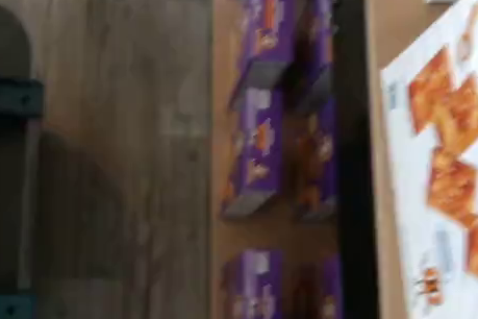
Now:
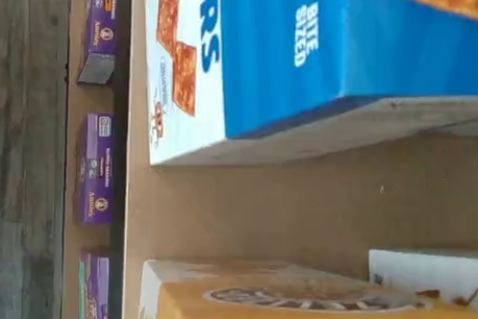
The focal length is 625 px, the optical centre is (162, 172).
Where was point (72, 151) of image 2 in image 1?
[216, 286]
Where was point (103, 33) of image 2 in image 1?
[258, 169]
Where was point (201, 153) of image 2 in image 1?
out of view
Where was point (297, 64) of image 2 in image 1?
out of view
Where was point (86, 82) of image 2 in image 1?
[229, 217]
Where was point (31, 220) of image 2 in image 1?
out of view
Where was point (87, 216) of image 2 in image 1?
out of view
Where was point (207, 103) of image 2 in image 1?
out of view
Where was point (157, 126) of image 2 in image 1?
[429, 293]
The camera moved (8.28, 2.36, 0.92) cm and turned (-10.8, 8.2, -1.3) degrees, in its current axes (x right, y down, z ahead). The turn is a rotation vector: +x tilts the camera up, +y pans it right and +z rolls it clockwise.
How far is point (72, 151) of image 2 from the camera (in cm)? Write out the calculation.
Same point in image 1: (216, 286)
Lens distortion: small
With the camera's turn undone = (216, 286) rotated by (10.8, -8.2, 1.3) degrees = (125, 167)
Shift in x = 125 - 72 = 53 px
Pixels from centre = 125 - 162 = -37 px
Depth = (focal length * move right - pixels from centre * move ahead) / shift = (625 * 8.28 - (-37) * 0.92) / 53 = (5175 - (-34.04)) / 53 = 5209.04 / 53 = 98.3 cm
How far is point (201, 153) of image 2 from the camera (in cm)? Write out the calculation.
Same point in image 1: out of view, so can't triangulate
Depth by eye ≈ 26.0 cm
